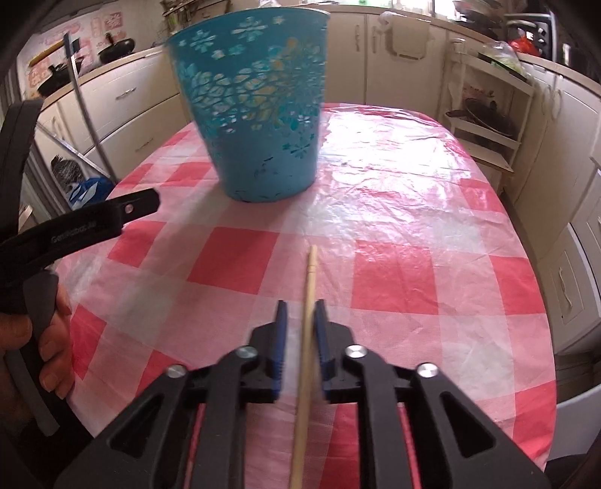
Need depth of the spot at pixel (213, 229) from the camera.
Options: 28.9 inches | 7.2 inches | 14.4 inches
7.2 inches
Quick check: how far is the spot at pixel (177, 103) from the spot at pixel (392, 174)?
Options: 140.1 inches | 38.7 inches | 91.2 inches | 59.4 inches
59.4 inches
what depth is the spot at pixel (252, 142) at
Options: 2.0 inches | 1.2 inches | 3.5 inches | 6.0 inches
6.0 inches
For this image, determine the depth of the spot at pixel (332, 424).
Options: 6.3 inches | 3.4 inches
3.4 inches
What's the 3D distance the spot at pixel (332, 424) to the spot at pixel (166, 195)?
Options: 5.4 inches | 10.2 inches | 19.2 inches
10.2 inches
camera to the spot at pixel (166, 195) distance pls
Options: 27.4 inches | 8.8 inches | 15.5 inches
8.8 inches
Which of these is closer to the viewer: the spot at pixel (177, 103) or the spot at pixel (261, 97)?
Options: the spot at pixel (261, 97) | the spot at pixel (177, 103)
the spot at pixel (261, 97)
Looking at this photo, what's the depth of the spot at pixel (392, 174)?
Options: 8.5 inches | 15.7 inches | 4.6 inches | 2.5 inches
8.5 inches
